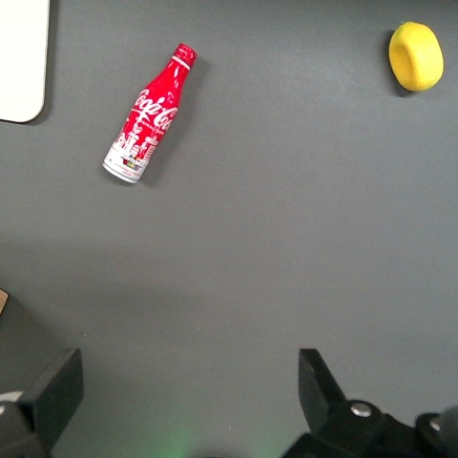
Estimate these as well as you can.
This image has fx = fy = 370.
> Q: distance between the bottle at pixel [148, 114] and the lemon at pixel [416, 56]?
33.3 cm.
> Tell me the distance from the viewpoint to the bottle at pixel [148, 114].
45.6 cm.
